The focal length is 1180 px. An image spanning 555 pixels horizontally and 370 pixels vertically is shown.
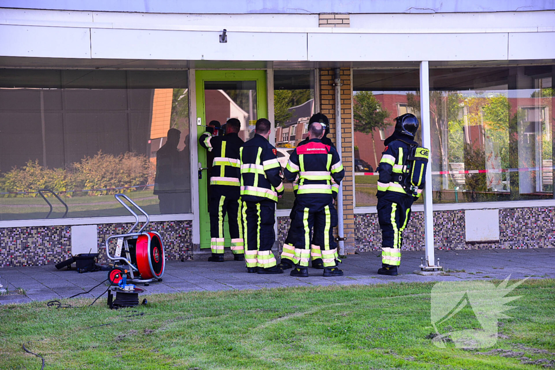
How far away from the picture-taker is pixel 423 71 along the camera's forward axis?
15.1m

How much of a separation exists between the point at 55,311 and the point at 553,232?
11.5 meters

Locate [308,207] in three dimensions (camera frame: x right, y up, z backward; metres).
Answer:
(0.38, -0.27, -14.52)

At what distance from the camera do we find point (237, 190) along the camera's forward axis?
1747 cm

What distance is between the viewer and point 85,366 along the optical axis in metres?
8.20

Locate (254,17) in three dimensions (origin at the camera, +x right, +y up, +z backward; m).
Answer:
(-0.35, 2.57, -18.17)

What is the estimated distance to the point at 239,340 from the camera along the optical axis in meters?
9.39

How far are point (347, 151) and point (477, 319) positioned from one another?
29.3ft

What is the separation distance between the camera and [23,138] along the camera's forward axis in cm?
1769

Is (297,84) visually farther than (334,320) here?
Yes

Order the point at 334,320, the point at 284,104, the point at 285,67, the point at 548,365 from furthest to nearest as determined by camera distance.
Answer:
the point at 284,104, the point at 285,67, the point at 334,320, the point at 548,365

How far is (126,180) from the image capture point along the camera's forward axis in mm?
18500

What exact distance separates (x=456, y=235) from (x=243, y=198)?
5.53 metres

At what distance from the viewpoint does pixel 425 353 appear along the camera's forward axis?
8727 mm

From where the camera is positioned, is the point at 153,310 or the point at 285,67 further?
the point at 285,67

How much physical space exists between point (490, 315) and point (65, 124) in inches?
363

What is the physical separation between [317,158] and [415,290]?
2455 millimetres

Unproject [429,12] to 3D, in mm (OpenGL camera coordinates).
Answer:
(2443, 2770, -19016)

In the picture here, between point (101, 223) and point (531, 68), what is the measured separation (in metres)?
7.96

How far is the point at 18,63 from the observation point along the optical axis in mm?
15289

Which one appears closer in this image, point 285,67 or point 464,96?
point 285,67

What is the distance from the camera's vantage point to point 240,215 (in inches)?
682

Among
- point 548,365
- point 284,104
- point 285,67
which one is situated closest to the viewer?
point 548,365
